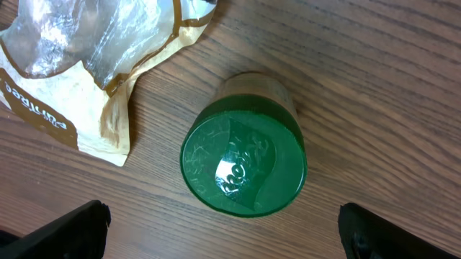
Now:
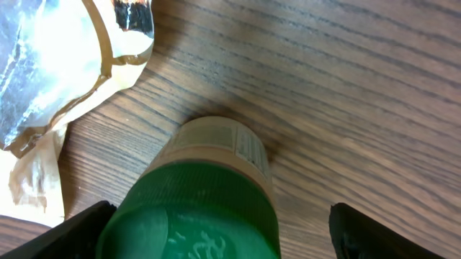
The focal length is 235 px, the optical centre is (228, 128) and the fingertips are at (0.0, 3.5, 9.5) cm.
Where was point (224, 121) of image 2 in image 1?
[262, 76]
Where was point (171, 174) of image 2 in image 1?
[231, 100]
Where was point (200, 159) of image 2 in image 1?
[250, 92]
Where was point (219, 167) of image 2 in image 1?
[263, 98]
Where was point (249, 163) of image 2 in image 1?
[283, 100]
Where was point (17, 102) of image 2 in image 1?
[113, 53]
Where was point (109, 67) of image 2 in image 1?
[178, 28]
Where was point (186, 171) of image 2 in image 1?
[242, 98]
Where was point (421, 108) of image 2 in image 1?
[430, 68]
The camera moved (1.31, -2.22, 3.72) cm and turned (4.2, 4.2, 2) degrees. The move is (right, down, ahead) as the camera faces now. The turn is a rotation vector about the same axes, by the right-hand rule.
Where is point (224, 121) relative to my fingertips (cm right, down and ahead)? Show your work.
In image 1: (262, 76)
Lens distortion: small
With the camera's turn undone = (262, 76) rotated by (-4.2, -4.2, -2) degrees = (243, 93)
Shift in y = 93 - 121 = -28 px
Pixels from centre = 93 - 128 = -35 px
Depth = (focal length · move down - pixels from centre · move ahead) / shift = (235 · (-2.22) - (-35) · 3.72) / (-28) = (-521.7 - (-130.2)) / (-28) = -391.5 / (-28) = 14.0 cm
Right of the camera = (x - centre x) · depth / focal length = (224 - 228) · 14.0 / 235 = -0.2 cm
Down from the camera = (y - centre y) · depth / focal length = (121 - 128) · 14.0 / 235 = -0.4 cm
Offset = (right, down, depth) - fingertips = (-0.2, -0.4, 14.0) - (0.0, 3.5, 9.5) = (-0.2, -3.9, 4.5) cm
Would the fingertips close on that exact spot? no
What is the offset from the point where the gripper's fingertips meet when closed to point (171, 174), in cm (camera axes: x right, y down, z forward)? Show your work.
In image 1: (231, 100)
Lens distortion: small
With the camera's turn undone = (231, 100) rotated by (-4.2, -4.2, -2) degrees = (213, 118)
Shift in y = 118 - 174 = -56 px
Pixels from centre = 118 - 128 = -10 px
Depth = (focal length · move down - pixels from centre · move ahead) / shift = (235 · (-2.22) - (-10) · 3.72) / (-56) = (-521.7 - (-37.2)) / (-56) = -484.5 / (-56) = 8.7 cm
Right of the camera = (x - centre x) · depth / focal length = (171 - 228) · 8.7 / 235 = -2.1 cm
Down from the camera = (y - centre y) · depth / focal length = (174 - 128) · 8.7 / 235 = 1.7 cm
Offset = (right, down, depth) - fingertips = (-2.1, 1.7, 8.7) - (0.0, 3.5, 9.5) = (-2.1, -1.8, -0.8) cm
Would the fingertips close on that exact spot? no
